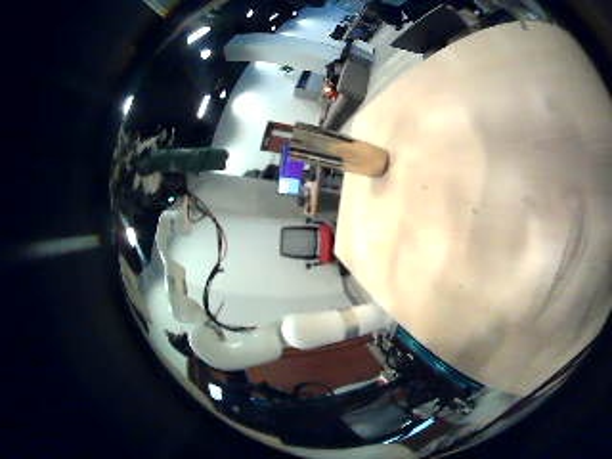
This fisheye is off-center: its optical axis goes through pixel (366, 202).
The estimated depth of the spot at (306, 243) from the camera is 1.8 m.
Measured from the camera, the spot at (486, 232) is 0.2 m away.
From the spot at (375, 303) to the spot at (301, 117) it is 4.4 m.
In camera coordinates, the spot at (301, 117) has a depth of 3.4 m.
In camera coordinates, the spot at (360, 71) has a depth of 2.3 m.
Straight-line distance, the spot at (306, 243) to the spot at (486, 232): 2.0 m.
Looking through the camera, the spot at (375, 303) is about 0.4 m away.
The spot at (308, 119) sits 3.5 m from the camera.
